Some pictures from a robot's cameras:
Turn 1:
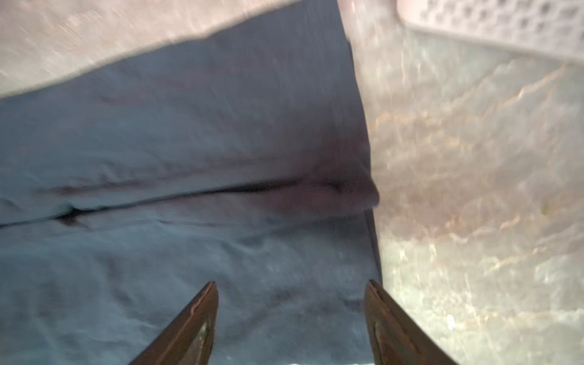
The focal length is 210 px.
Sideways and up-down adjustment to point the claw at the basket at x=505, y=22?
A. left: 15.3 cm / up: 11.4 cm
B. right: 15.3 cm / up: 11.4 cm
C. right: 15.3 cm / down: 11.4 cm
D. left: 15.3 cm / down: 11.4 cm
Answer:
B
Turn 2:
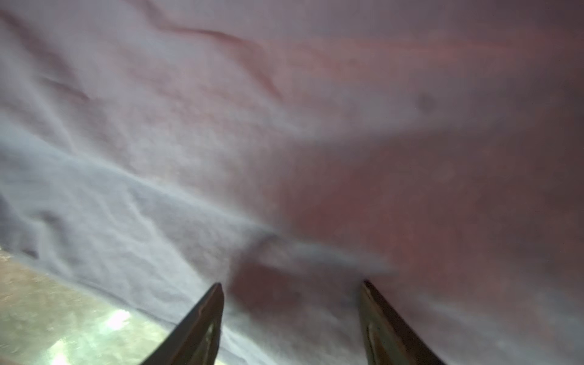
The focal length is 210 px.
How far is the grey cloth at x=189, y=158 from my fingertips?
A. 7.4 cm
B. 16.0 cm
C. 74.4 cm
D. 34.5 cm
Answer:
A
